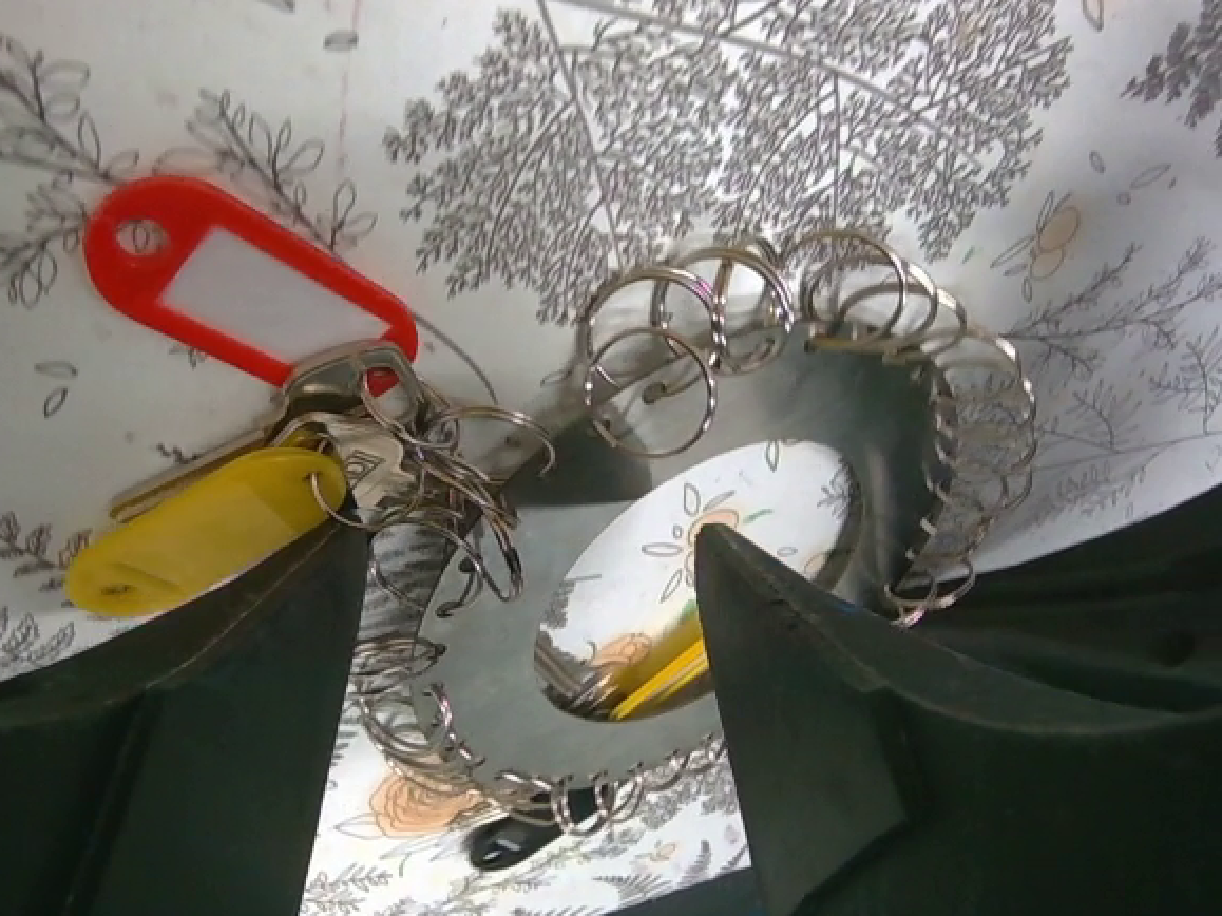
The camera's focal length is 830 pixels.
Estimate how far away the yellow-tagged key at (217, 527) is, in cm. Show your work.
Real size ≈ 4.9 cm
Endpoints: (82, 607), (333, 460)
Size in pixels = √((333 - 82)² + (607 - 460)²) = 291 px
Distance = focal length · real size / size in pixels = 830 · 4.9 / 291 = 14.0 cm
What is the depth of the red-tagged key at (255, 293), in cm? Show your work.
Real size ≈ 3.8 cm
Endpoints: (94, 213), (351, 341)
Size in pixels = √((351 - 94)² + (341 - 213)²) = 287 px
Distance = focal length · real size / size in pixels = 830 · 3.8 / 287 = 11.0 cm
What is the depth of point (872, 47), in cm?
12.9
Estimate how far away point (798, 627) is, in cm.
9.3
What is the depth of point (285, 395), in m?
0.128
